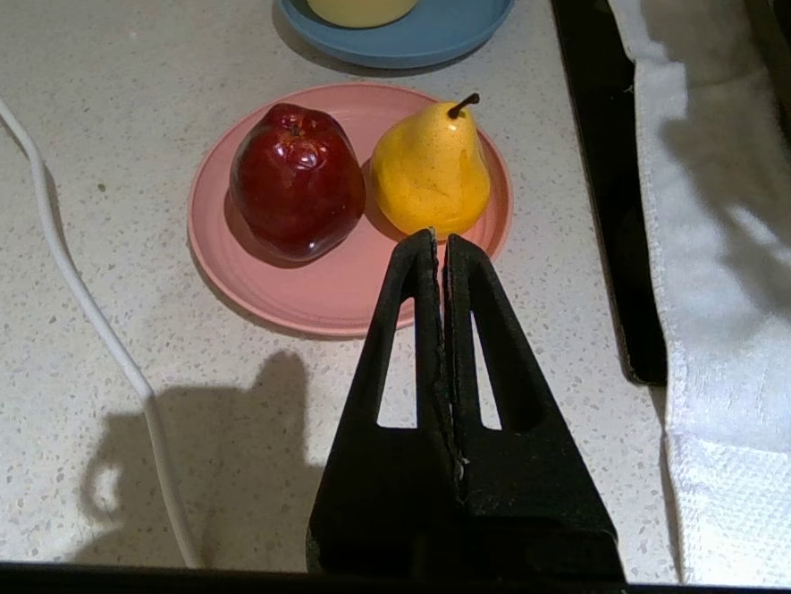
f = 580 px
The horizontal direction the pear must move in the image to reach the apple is left.
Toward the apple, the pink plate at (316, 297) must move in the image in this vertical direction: up.
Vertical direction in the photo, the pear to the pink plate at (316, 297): down.
